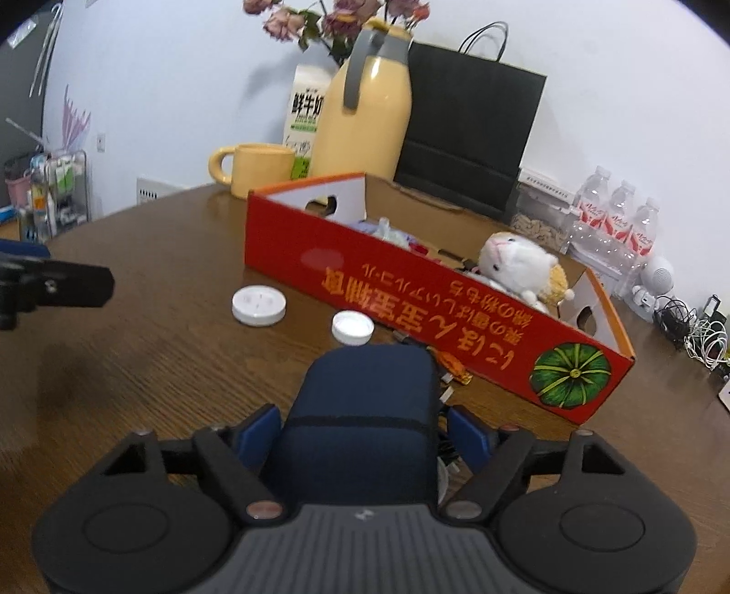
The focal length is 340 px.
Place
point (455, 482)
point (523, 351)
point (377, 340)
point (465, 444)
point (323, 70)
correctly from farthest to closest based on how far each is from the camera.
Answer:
point (323, 70)
point (377, 340)
point (523, 351)
point (455, 482)
point (465, 444)

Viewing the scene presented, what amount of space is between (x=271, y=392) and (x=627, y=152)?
0.743 m

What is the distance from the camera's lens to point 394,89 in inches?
15.83

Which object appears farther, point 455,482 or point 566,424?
point 566,424

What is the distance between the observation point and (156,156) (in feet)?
3.004

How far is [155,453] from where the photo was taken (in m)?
0.070

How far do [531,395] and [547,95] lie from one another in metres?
0.609

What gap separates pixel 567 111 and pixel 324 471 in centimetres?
72.7

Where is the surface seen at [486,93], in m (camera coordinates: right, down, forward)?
(0.205, -0.398, 0.444)

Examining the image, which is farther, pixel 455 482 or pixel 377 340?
pixel 377 340

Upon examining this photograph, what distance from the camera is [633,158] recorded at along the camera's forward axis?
451 mm

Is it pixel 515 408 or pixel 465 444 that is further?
pixel 515 408

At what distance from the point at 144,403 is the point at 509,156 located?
23.06 inches

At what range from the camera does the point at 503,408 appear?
8.76 inches

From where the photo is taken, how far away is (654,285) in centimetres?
49.4

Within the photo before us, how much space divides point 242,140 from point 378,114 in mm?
548

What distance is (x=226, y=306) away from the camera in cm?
24.5

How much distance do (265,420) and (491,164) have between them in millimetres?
554

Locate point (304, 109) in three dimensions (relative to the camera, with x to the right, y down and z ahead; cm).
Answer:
(-11.1, -40.0, 51.7)

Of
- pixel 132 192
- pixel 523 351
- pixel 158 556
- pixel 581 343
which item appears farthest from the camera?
pixel 132 192

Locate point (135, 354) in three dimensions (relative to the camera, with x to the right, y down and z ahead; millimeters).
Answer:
(-149, 16, 183)

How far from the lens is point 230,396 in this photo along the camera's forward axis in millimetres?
180

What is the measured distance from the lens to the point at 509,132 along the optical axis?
457 mm
